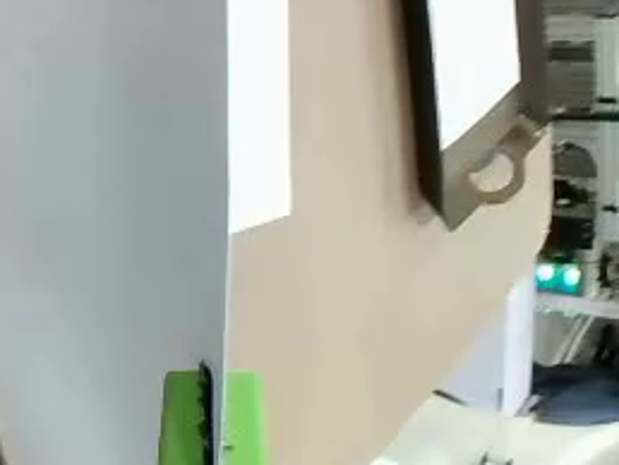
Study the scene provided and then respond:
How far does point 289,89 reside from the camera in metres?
0.51

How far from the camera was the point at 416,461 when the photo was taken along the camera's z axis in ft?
3.16

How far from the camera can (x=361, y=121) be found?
1.939ft

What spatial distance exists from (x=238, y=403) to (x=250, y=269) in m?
0.36

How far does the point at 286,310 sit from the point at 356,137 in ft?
0.43

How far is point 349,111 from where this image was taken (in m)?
0.57

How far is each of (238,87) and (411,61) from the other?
0.693 ft

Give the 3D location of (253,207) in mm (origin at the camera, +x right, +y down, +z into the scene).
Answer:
(-32, -14, 491)

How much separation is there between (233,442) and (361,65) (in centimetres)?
48.0

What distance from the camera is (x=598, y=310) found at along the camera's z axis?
106.86 inches

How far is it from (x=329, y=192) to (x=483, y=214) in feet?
1.01

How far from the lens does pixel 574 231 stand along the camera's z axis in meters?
2.51

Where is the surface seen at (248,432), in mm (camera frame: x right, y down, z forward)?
(-9, 30, 128)

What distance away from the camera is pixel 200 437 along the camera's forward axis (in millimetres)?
129

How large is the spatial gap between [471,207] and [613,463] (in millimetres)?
380

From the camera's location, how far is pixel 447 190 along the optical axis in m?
0.71

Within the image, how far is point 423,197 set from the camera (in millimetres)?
680

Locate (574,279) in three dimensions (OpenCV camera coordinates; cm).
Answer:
(87.4, 16.2, 277.1)
